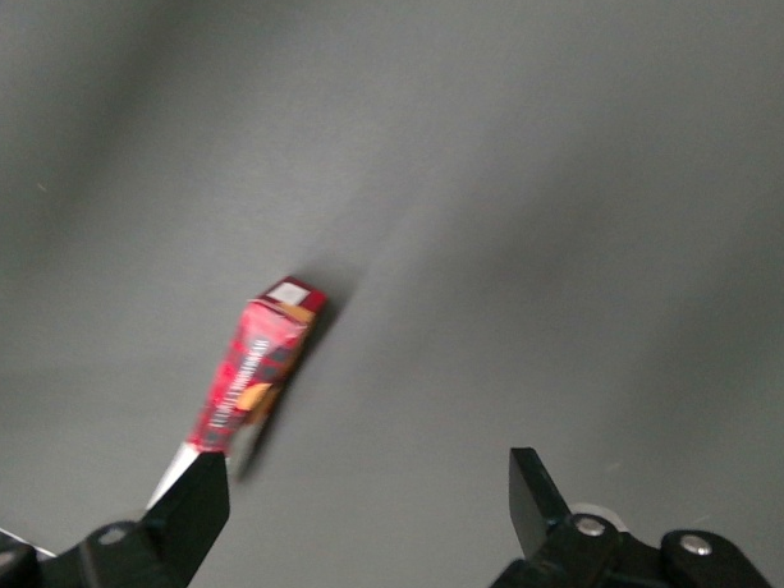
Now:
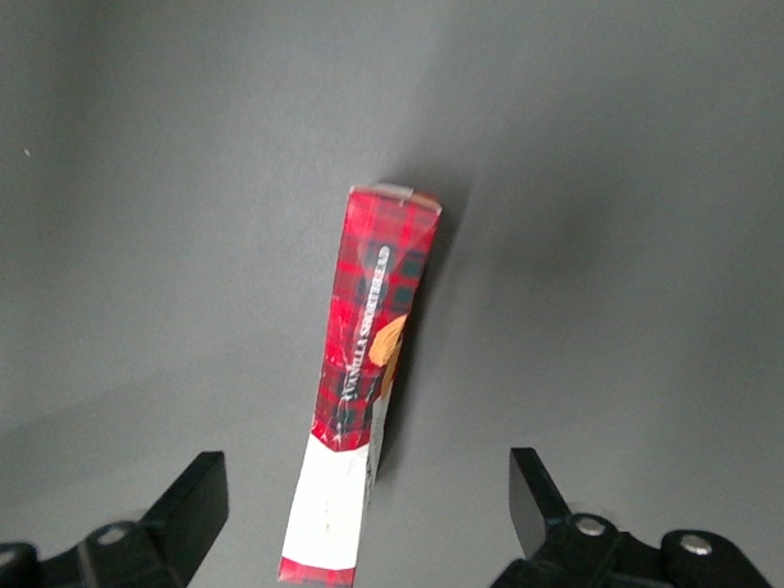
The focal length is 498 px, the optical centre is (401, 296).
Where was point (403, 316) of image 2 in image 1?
[266, 383]
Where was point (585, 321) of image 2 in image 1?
[410, 407]
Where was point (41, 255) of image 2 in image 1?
[30, 258]
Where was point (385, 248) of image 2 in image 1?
[263, 341]
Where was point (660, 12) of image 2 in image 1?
[500, 221]
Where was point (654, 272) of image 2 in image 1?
[464, 386]
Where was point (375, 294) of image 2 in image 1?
[250, 367]
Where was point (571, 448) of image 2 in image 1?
[383, 493]
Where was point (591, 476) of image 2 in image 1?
[393, 516]
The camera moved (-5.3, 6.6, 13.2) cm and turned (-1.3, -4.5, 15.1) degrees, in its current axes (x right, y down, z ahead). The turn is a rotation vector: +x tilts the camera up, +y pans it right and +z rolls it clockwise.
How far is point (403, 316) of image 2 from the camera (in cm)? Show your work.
In image 1: (266, 383)
Lens distortion: small
Without the rotation = (266, 383) rotated by (1.3, 4.5, -15.1) degrees = (332, 397)
Shift in y = 397 - 316 = 81 px
Pixels from centre = 397 - 296 = 101 px
Depth = (focal length · move down - pixels from centre · move ahead) / shift = (498 · 6.6 - 101 · 13.2) / 81 = (3286.8 - 1333.2) / 81 = 1953.6 / 81 = 24.1 cm
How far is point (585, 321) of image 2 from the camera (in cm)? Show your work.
In image 1: (410, 407)
Lens distortion: small
Without the rotation = (410, 407) rotated by (1.3, 4.5, -15.1) degrees = (476, 385)
Shift in x = 476 - 585 = -109 px
Pixels from centre = 476 - 401 = 75 px
Depth = (focal length · move right - pixels from centre · move ahead) / shift = (498 · (-5.3) - 75 · 13.2) / (-109) = (-2639.4 - 990) / (-109) = -3629.4 / (-109) = 33.3 cm
